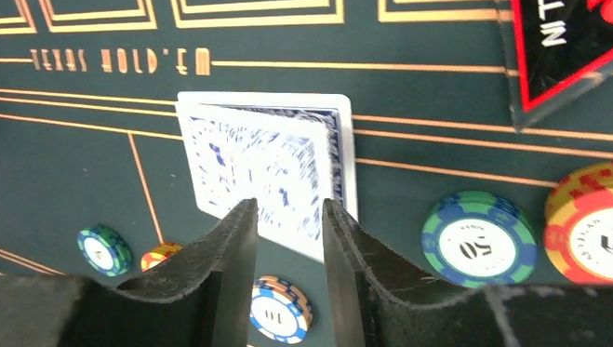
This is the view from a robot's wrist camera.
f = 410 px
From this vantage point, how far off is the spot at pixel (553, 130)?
Roughly 134 millimetres.
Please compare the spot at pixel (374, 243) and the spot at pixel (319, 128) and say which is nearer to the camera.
The spot at pixel (374, 243) sits closer.
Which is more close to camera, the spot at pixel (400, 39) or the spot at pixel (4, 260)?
I'd say the spot at pixel (400, 39).
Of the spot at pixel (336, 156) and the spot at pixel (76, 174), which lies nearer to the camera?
Pretty sure it's the spot at pixel (336, 156).
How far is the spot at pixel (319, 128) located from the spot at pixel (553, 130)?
About 82 millimetres.
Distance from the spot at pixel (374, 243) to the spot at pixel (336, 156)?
Just about 73 millimetres.
